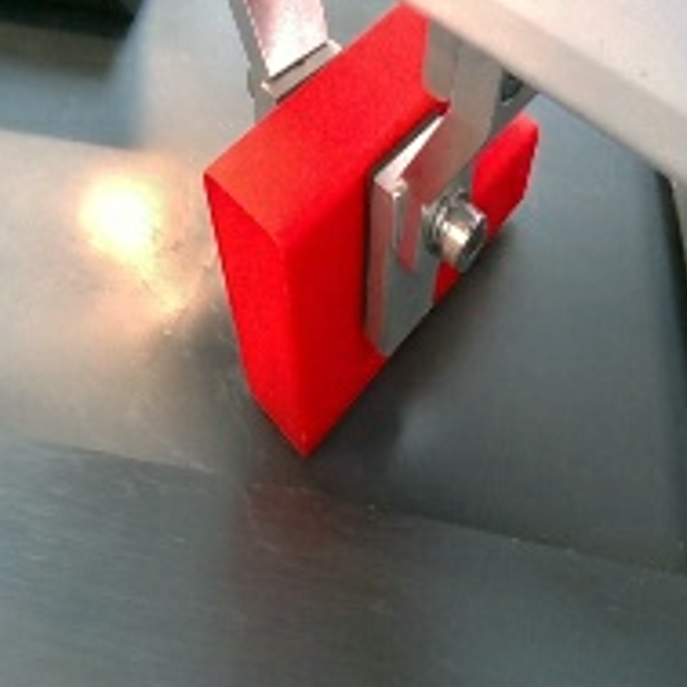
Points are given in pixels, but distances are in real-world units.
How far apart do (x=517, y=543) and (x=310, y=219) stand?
78 millimetres

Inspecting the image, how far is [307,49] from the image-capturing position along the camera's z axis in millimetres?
146

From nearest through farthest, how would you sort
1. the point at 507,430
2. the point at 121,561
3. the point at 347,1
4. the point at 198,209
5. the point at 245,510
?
1. the point at 121,561
2. the point at 245,510
3. the point at 507,430
4. the point at 198,209
5. the point at 347,1

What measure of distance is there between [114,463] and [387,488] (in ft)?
0.234

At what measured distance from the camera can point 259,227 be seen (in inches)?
4.34

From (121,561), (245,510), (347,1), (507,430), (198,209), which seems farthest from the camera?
(347,1)

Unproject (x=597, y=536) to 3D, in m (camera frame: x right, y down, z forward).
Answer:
(0.068, 0.039, 0.152)

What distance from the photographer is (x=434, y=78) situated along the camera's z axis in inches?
4.49

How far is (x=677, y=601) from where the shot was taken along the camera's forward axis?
12.8 centimetres

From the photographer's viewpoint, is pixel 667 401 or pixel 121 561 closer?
pixel 121 561

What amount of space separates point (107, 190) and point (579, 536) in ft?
0.554

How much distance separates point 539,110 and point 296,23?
11.8 centimetres

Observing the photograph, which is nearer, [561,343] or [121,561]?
[121,561]

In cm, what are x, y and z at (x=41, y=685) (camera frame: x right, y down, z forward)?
(-4.4, 3.8, 7.9)

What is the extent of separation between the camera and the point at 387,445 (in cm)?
16.0

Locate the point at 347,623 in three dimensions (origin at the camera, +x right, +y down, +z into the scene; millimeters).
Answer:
(1, 39, 102)

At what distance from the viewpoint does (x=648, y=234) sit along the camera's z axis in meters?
0.198

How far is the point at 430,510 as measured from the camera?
153 millimetres

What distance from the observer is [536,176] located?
0.677 feet

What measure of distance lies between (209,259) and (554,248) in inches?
4.50

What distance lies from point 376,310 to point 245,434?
49 millimetres

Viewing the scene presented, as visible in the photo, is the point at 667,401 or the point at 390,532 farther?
the point at 667,401

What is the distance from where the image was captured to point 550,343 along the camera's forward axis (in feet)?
0.581
